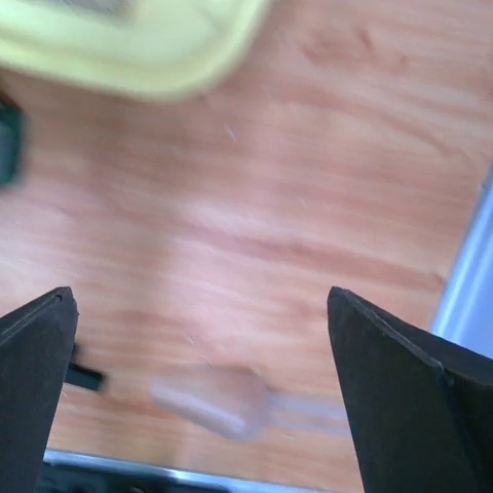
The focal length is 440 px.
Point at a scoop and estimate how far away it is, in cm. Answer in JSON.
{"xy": [222, 397], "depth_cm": 42.0}
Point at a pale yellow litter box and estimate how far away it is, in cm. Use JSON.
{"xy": [146, 48], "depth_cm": 25.8}
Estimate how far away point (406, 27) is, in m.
0.356
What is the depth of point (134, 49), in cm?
25.7
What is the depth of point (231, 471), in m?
0.467
